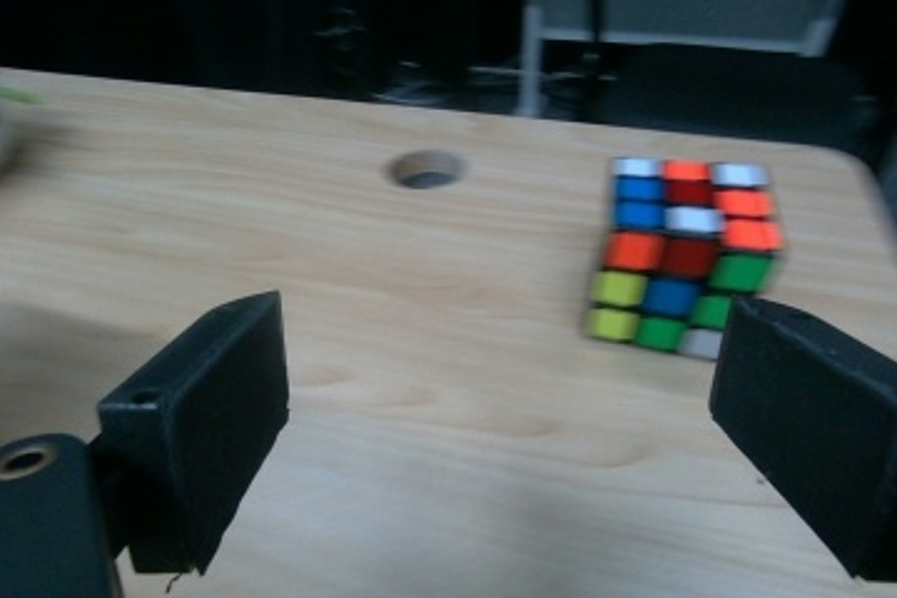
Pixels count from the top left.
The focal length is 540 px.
Q1. Before I do anything, I need to know how wide the scrambled puzzle cube is. Tell me briefly.
A1. The real width of the scrambled puzzle cube is roughly 0.054 metres.

Q2. What depth does the camera see the scrambled puzzle cube at? Tell me briefly.
A2. Seen from the camera, the scrambled puzzle cube lies at a depth of 0.182 metres.

